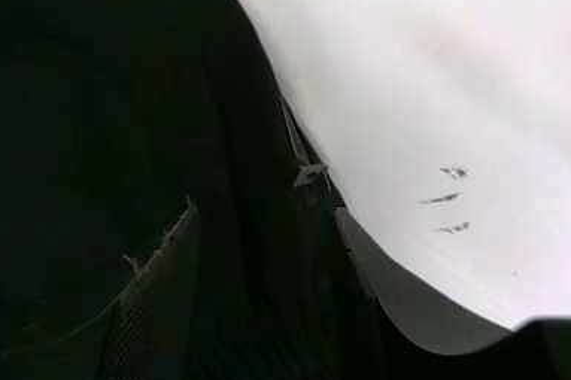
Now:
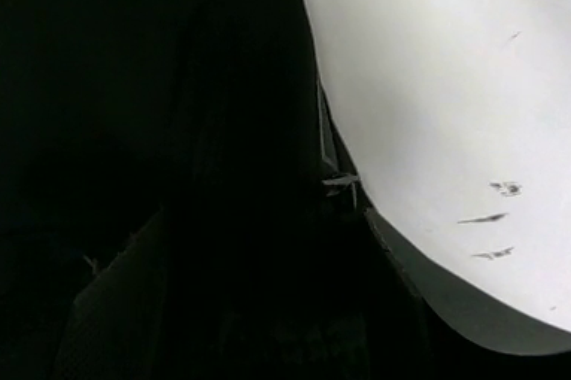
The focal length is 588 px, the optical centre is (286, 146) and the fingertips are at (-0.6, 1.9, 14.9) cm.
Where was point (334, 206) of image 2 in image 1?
[316, 197]
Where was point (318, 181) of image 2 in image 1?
[295, 175]
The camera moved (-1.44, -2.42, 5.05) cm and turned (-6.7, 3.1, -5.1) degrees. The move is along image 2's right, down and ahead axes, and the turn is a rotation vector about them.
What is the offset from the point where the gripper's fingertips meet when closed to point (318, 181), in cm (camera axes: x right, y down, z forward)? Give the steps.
In image 1: (295, 175)
Lens distortion: small
Corrected for the turn = (295, 175) rotated by (6.7, -3.1, 5.1) degrees = (264, 105)
Disparity in y = 105 - 181 = -76 px
Pixels from centre = 105 - 146 = -41 px
Depth = (focal length · move down - pixels from centre · move ahead) / disparity = (588 · (-2.42) - (-41) · 5.05) / (-76) = (-1422.96 - (-207.05)) / (-76) = -1215.91 / (-76) = 16.0 cm
Right of the camera = (x - centre x) · depth / focal length = (318 - 286) · 16.0 / 588 = 0.9 cm
Down from the camera = (y - centre y) · depth / focal length = (181 - 146) · 16.0 / 588 = 1.0 cm
From the fingertips = (right, down, depth) - fingertips = (0.9, 1.0, 16.0) - (-0.6, 1.9, 14.9) = (1.5, -0.9, 1.1) cm
If I closed now, would that point be between the fingertips? maybe
